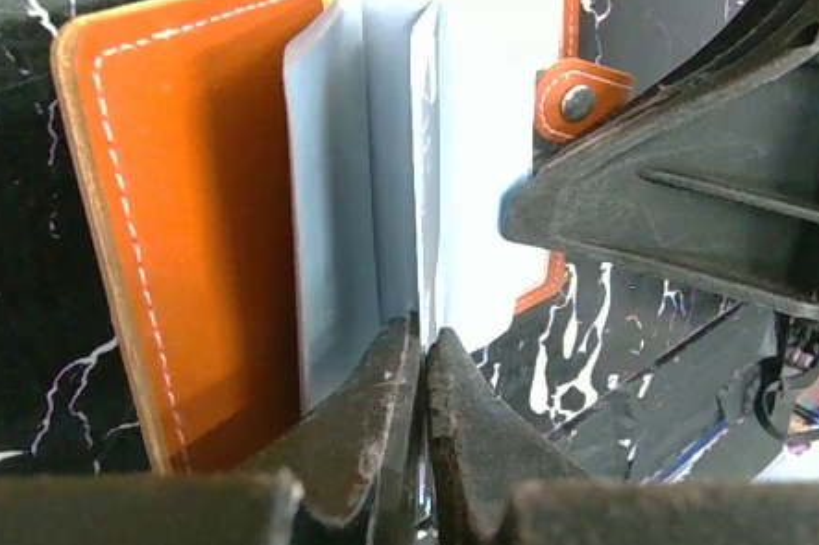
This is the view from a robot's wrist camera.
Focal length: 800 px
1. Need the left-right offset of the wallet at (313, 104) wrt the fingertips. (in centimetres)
Left: 1.7 centimetres.
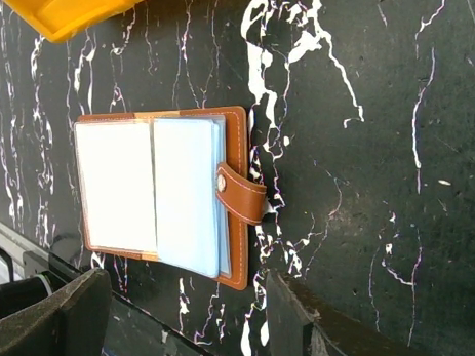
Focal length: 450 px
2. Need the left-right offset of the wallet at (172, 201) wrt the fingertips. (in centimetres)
Left: 1.3 centimetres.
